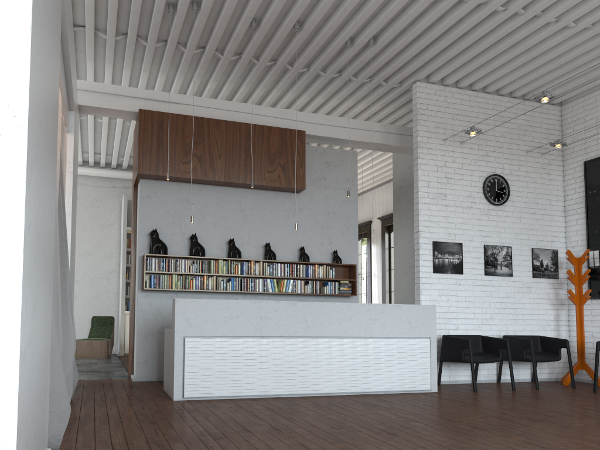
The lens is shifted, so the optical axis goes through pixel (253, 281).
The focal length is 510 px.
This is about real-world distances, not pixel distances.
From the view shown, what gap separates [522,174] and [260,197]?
424 centimetres

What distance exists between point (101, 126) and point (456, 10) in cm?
683

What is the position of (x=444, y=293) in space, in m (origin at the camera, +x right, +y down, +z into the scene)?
(2.86, 0.17, 7.67)

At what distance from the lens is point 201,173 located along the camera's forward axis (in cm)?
748

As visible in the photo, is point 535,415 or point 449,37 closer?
point 535,415

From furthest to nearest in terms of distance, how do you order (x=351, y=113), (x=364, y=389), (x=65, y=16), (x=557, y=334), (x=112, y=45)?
(x=351, y=113) → (x=557, y=334) → (x=112, y=45) → (x=364, y=389) → (x=65, y=16)

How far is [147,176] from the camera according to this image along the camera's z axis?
7344mm

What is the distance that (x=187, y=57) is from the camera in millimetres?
7197

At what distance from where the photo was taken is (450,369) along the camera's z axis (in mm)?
7617

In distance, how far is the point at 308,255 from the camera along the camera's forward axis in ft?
26.6

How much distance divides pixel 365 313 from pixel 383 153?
6155mm

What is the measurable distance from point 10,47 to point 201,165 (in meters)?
5.50

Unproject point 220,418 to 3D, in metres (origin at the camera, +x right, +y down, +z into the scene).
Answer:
(-0.31, 1.27, 4.75)

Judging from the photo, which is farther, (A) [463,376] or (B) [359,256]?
(B) [359,256]

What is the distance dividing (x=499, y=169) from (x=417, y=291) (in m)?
2.47

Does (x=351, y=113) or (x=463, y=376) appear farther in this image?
(x=351, y=113)

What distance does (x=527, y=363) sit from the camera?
8.05m

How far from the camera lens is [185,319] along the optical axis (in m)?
5.81

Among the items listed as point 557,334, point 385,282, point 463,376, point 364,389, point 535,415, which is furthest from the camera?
point 385,282

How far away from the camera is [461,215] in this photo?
7.85 meters

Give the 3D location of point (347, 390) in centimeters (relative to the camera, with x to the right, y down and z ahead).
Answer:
(115, 134, 633)

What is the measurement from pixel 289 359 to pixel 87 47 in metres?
4.95

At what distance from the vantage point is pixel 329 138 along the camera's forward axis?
8.43m
